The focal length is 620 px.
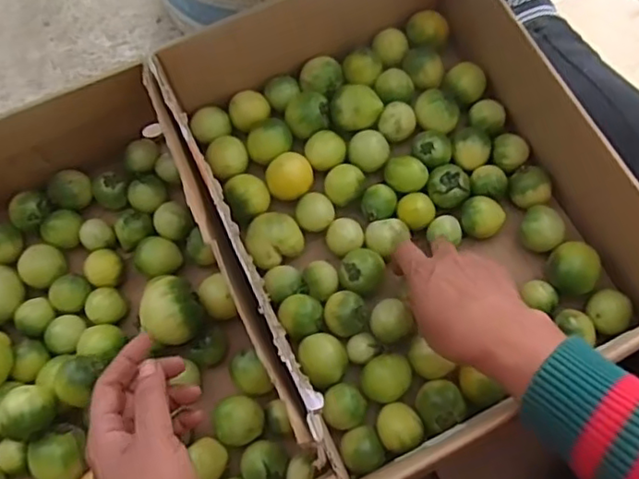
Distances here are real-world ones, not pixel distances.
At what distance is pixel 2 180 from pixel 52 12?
1.120 ft

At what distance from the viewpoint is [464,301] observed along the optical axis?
15.37 inches

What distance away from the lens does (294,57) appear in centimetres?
54.9

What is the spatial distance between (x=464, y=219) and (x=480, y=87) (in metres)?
0.12

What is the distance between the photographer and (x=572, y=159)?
473 mm

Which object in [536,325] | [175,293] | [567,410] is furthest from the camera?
[175,293]

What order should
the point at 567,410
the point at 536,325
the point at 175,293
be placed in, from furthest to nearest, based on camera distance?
the point at 175,293 > the point at 536,325 > the point at 567,410

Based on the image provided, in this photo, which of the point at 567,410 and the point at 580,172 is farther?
the point at 580,172

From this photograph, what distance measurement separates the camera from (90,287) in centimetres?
51.6

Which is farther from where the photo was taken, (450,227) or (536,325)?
(450,227)

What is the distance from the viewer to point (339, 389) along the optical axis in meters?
0.47

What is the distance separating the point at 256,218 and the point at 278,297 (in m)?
0.07

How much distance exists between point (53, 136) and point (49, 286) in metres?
0.12

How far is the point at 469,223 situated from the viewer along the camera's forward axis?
503 millimetres

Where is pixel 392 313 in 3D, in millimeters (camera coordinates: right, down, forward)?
(58, 57, 480)

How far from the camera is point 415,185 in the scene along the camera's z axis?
518 mm

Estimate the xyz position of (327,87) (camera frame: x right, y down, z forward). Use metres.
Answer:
(0.008, -0.137, 0.551)

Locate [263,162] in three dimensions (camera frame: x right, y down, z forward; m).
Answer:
(-0.047, -0.067, 0.538)

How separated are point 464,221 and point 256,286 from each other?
0.19 metres

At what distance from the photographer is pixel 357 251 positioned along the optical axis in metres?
0.50

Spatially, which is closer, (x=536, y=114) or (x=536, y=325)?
(x=536, y=325)

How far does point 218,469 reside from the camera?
1.514 feet

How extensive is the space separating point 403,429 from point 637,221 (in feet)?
0.73
